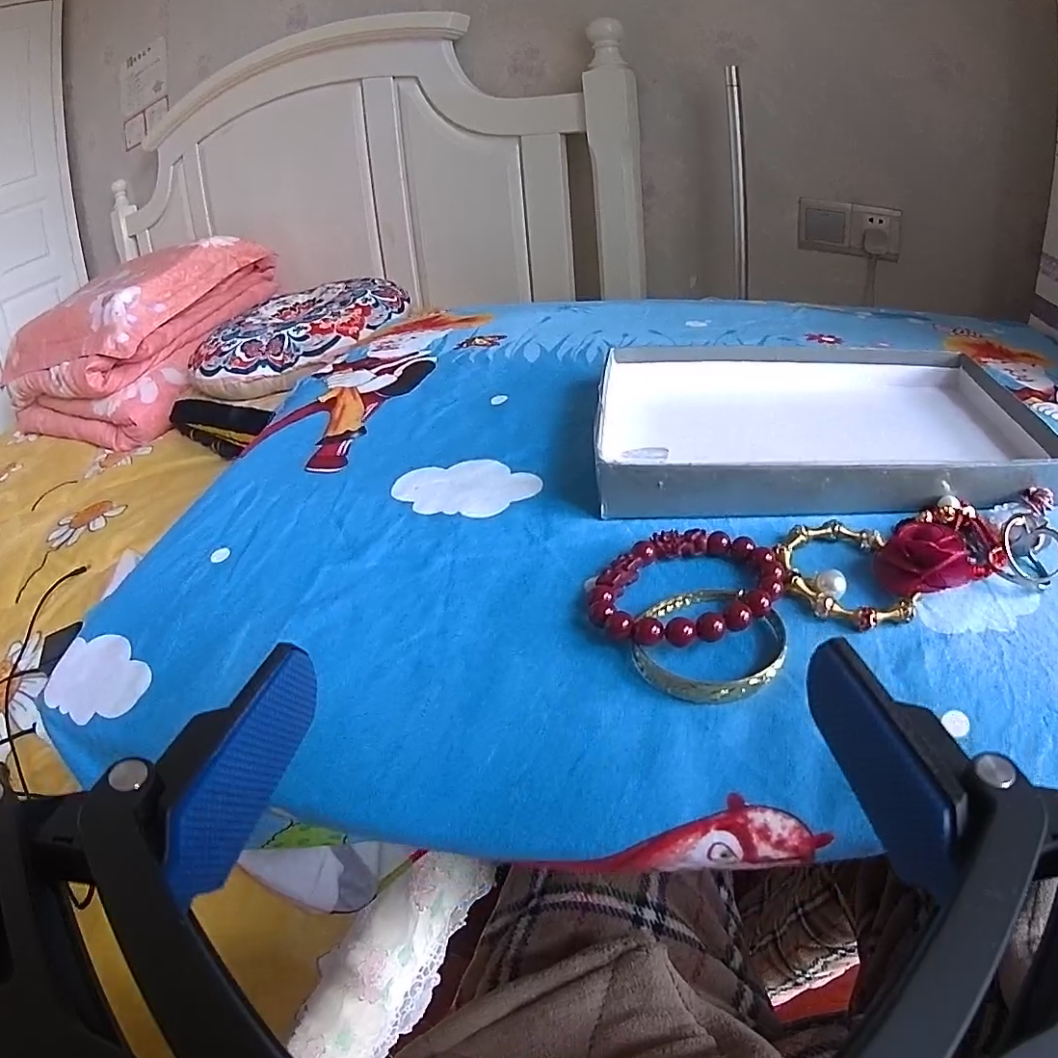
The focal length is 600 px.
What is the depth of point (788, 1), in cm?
66.0
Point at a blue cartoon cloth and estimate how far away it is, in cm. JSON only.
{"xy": [411, 528], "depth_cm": 30.9}
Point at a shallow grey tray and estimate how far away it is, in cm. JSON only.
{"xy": [727, 433], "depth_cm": 36.0}
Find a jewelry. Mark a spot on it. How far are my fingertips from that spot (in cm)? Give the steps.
Where the fingertips would meet: pixel (561, 637), depth: about 13.1 cm
Jewelry: pixel (754, 602), depth: about 22.5 cm
Forward = object depth - fingertip depth = 22.5 - 13.1 = 9.4 cm
Right of the fingertips: about 7.7 cm
Down from the fingertips: about 1.3 cm
Distance = sqrt(forward^2 + right^2 + down^2) = sqrt(9.4^2 + 7.7^2 + 1.3^2) = 12.2 cm
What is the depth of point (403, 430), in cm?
41.6
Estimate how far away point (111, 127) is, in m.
1.215
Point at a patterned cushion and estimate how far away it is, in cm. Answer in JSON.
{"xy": [288, 336], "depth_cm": 74.8}
